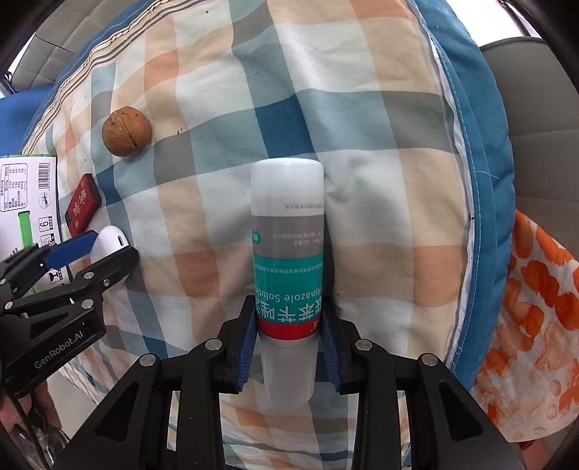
Input: Which one is farther, camera-wise: the surface at [153, 190] or the teal label at [288, 253]?
Output: Between the surface at [153, 190] and the teal label at [288, 253], the object deeper in the scene is the surface at [153, 190].
Input: Is the checked cloth at [380, 109] located more distant from the camera compared to the surface at [190, 191]? Return a boolean.
Output: false
Input: The surface at [294, 54] or the surface at [169, 149]: which one is farther away from the camera?
Output: Of the surface at [294, 54] and the surface at [169, 149], the more remote from the camera is the surface at [169, 149].
Input: So how far away from us is the walnut at [126, 133] in this picture, in millimeters? Roughly is fine.
Output: From where the picture was taken, the walnut at [126, 133] is about 96 mm away.
